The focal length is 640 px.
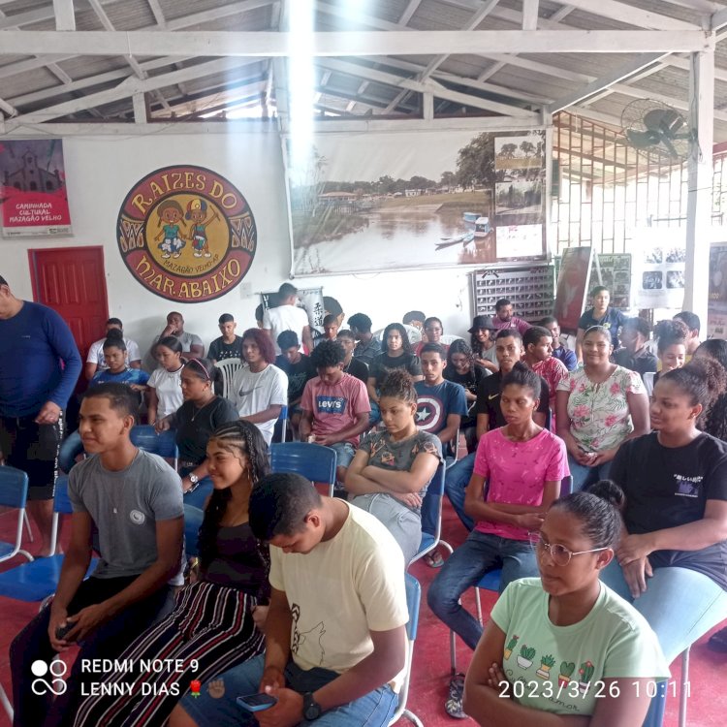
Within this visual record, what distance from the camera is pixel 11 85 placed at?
21.5ft

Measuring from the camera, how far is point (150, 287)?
772 centimetres

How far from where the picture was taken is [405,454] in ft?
9.13

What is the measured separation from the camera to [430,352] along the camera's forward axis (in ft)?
12.7

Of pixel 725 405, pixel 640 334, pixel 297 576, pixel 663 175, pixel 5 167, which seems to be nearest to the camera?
pixel 297 576

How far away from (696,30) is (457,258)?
12.1 feet

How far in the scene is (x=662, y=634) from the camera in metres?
1.88

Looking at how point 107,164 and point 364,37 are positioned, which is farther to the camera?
point 107,164

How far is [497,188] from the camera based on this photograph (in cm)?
802

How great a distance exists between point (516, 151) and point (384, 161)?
66.4 inches

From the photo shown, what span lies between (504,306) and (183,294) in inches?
151

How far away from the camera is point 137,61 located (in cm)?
672

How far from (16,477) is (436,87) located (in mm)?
6736

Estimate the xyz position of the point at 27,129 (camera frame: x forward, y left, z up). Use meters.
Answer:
(7.19, 3.79, 2.64)

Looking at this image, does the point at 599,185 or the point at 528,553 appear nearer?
the point at 528,553

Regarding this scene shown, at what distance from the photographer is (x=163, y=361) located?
4.61m

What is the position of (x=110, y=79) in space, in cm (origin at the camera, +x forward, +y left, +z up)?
(703, 280, 314)

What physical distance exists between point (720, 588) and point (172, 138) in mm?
7309

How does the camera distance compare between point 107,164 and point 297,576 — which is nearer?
point 297,576

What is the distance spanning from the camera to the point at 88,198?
7496 mm

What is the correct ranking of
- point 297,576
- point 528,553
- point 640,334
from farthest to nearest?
1. point 640,334
2. point 528,553
3. point 297,576

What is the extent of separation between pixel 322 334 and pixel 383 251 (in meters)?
1.56

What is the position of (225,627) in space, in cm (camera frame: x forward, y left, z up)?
(195, 42, -81)
